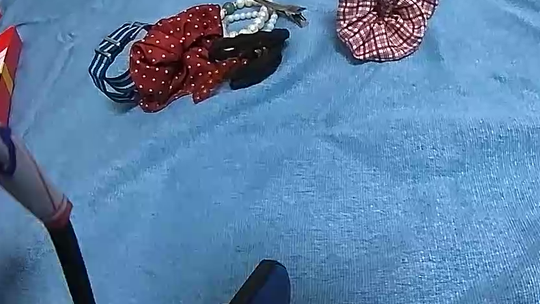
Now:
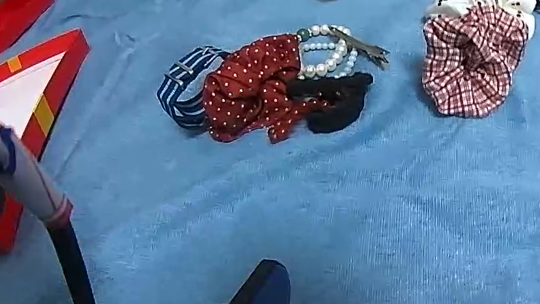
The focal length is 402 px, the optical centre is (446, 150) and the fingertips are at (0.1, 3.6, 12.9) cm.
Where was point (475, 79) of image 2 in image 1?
[389, 24]
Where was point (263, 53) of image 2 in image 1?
[185, 20]
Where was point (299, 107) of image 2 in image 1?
[221, 68]
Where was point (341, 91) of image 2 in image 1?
[260, 48]
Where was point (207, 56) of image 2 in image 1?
[133, 29]
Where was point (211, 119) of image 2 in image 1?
[138, 88]
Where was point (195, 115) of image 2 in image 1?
[126, 88]
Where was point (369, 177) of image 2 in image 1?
[286, 123]
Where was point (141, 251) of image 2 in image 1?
[82, 219]
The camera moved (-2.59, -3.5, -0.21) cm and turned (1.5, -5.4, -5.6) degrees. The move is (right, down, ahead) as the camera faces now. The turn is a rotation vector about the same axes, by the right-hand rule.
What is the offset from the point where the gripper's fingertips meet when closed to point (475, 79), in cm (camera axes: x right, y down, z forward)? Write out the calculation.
In image 1: (389, 24)
Lens distortion: too large to triangulate
Estimated depth ~ 27.8 cm
Right of the camera = (x - centre x) * depth / focal length = (475 - 446) * 27.8 / 402 = 2.0 cm
Down from the camera = (y - centre y) * depth / focal length = (79 - 150) * 27.8 / 402 = -4.9 cm
From the fingertips = (right, down, depth) - fingertips = (2.0, -4.9, 27.8) - (0.1, 3.6, 12.9) = (1.9, -8.5, 14.9) cm
If I closed now, would that point be between the fingertips? no
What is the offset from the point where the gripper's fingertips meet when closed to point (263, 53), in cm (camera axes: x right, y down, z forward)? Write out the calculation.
In image 1: (185, 20)
Lens distortion: too large to triangulate
Estimated depth ~ 25.5 cm
Right of the camera ~ -12.8 cm
Down from the camera ~ -6.8 cm
From the fingertips = (right, down, depth) - fingertips = (-12.8, -6.8, 25.5) - (0.1, 3.6, 12.9) = (-12.9, -10.4, 12.6) cm
If I closed now, would that point be between the fingertips? no
